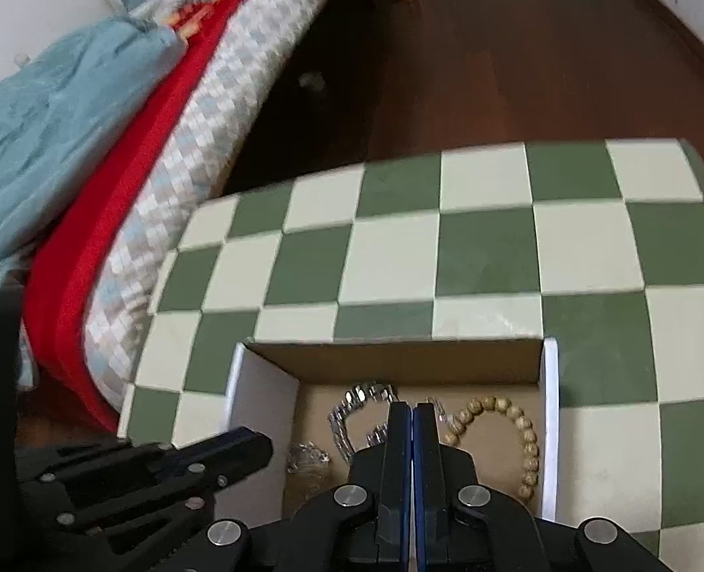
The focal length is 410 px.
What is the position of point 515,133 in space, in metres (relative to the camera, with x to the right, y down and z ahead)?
(0.398, -0.392, 0.910)

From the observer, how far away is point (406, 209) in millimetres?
332

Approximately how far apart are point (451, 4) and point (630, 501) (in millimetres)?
1863

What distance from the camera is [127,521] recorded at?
10.6cm

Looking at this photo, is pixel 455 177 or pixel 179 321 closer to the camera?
pixel 455 177

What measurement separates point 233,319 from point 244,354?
0.119 meters

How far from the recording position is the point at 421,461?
8.9 cm

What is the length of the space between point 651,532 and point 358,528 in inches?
8.09

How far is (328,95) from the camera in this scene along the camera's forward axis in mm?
1311

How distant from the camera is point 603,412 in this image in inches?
7.83

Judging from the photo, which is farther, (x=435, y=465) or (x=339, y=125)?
(x=339, y=125)

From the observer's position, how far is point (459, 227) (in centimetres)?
30.3

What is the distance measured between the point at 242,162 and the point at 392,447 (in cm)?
133.6

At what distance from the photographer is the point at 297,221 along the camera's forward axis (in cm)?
37.7

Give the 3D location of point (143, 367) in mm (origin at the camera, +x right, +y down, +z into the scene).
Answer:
(-218, 79, 374)

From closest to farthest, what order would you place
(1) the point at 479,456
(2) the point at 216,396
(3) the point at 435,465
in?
(3) the point at 435,465 < (1) the point at 479,456 < (2) the point at 216,396

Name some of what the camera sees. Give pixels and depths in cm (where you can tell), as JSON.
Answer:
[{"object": "open cardboard box", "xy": [399, 351], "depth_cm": 21.1}, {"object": "wooden bead bracelet", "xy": [523, 434]}]

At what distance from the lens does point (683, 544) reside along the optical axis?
0.448ft
